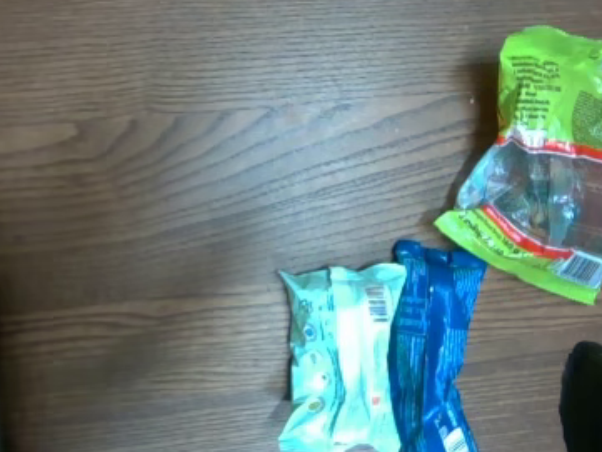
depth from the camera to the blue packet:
35.6cm.
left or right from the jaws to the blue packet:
Right.
